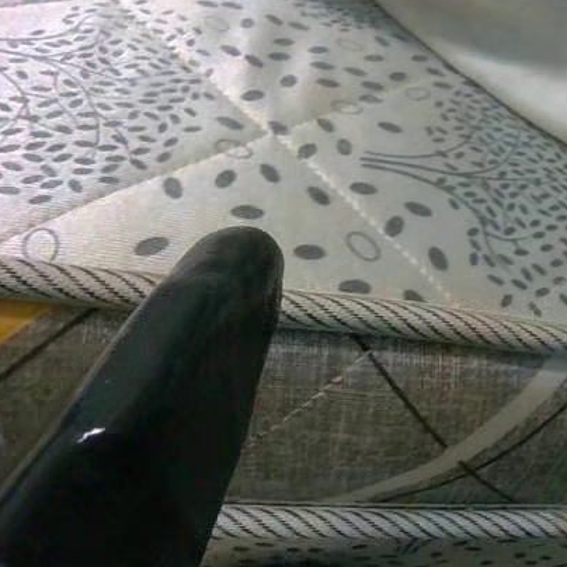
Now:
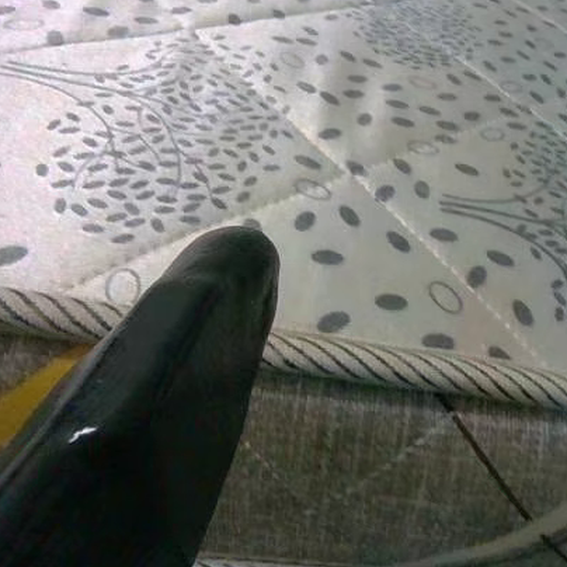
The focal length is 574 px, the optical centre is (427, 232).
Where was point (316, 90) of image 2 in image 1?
[240, 53]
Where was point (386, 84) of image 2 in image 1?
[313, 47]
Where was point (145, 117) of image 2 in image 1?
[61, 81]
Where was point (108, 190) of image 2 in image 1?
[24, 153]
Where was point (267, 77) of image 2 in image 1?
[190, 41]
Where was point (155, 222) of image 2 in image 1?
[73, 183]
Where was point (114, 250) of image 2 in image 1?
[31, 211]
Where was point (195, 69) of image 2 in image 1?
[115, 34]
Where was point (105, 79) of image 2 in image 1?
[19, 44]
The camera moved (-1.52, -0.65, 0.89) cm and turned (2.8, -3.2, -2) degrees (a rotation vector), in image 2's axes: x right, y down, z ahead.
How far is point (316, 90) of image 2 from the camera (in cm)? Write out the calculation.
Match in image 1: (240, 53)
Lens distortion: small
Without the rotation = (240, 53) rotated by (-2.8, 3.2, 2) degrees = (283, 80)
Shift in x = 283 − 316 = -33 px
Pixels from centre = 283 − 427 = -144 px
Depth = (focal length × move right − pixels from centre × move ahead) ÷ shift = (574 × (-1.52) − (-144) × 0.89) ÷ (-33) = (-872.48 − (-128.16)) ÷ (-33) = -744.32 ÷ (-33) = 22.6 cm
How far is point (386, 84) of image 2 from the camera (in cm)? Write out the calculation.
Match in image 1: (313, 47)
Lens distortion: small
Without the rotation = (313, 47) rotated by (-2.8, 3.2, 2) degrees = (353, 76)
Shift in x = 353 − 386 = -33 px
Pixels from centre = 353 − 427 = -74 px
Depth = (focal length × move right − pixels from centre × move ahead) ÷ shift = (574 × (-1.52) − (-74) × 0.89) ÷ (-33) = (-872.48 − (-65.86)) ÷ (-33) = -806.62 ÷ (-33) = 24.4 cm
